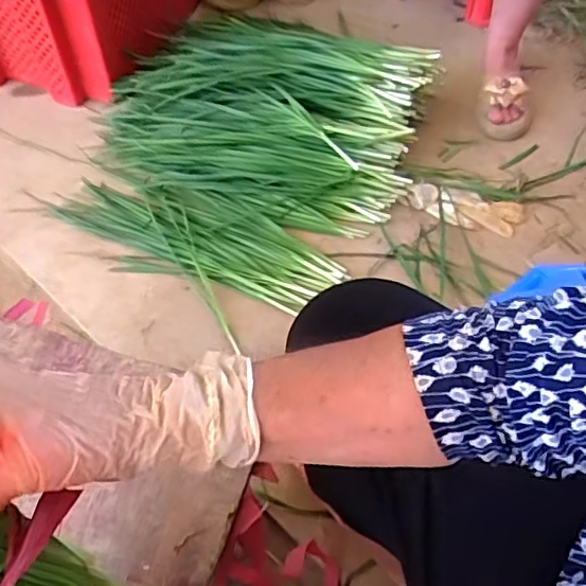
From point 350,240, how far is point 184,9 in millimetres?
749

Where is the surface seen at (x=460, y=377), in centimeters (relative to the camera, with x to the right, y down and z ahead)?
(8.8, 4.5, 31.7)

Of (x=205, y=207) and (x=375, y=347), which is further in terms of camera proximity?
(x=205, y=207)

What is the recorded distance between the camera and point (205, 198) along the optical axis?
3.509ft

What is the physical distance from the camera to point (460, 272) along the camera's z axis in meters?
1.00

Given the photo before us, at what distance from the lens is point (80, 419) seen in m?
0.28

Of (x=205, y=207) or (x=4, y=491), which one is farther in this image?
(x=205, y=207)

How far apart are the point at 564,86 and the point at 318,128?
0.56m

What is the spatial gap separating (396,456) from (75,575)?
182 mm

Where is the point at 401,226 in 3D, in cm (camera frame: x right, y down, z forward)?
(18.9, -11.6, 105.4)

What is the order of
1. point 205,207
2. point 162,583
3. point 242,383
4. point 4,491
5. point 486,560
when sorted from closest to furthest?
point 4,491, point 242,383, point 486,560, point 162,583, point 205,207

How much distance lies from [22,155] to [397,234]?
0.72 meters

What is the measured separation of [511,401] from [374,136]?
811 mm

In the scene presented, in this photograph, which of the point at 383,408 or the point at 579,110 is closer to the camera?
the point at 383,408

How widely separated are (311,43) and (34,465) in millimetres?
1007

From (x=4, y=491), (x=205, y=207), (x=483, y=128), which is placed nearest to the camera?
(x=4, y=491)

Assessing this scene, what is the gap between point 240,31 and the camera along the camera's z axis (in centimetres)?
120.4

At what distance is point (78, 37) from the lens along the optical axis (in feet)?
3.67

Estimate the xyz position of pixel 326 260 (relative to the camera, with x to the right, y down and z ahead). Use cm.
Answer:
(5.7, -5.4, 100.2)

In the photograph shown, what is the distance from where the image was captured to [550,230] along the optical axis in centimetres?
103.7

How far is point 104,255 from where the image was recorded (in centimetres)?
102.7

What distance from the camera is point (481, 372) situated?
1.036 feet

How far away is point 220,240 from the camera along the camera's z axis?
3.335ft
